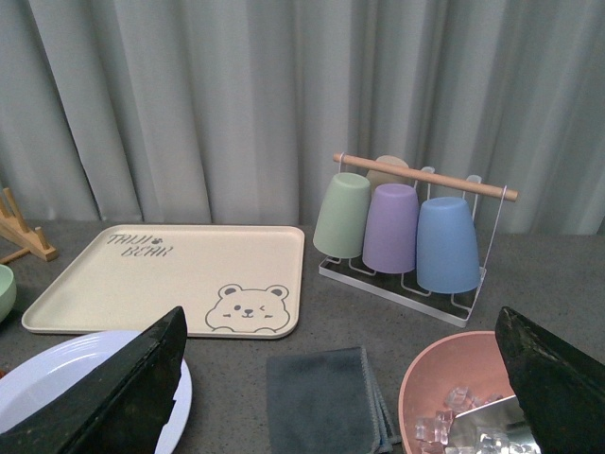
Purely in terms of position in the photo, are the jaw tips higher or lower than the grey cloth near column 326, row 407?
Higher
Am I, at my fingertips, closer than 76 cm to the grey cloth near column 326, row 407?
Yes
